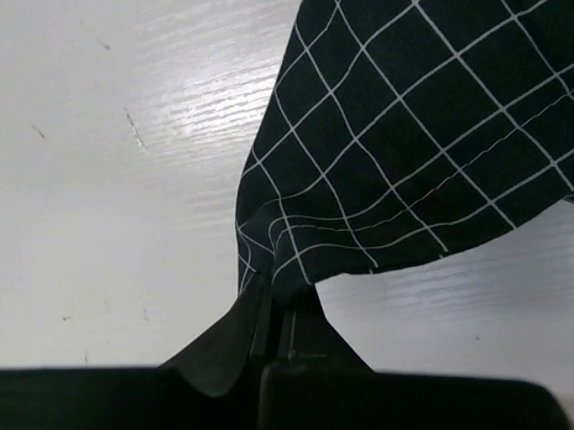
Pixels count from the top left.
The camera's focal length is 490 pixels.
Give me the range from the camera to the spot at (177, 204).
Estimated at 213 mm.
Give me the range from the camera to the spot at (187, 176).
Estimated at 207 mm.
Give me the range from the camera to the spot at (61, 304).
Estimated at 250 mm.
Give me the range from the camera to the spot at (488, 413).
Estimated at 31 mm.
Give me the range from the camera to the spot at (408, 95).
Estimated at 159 mm.
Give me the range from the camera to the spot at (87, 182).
Estimated at 220 mm.
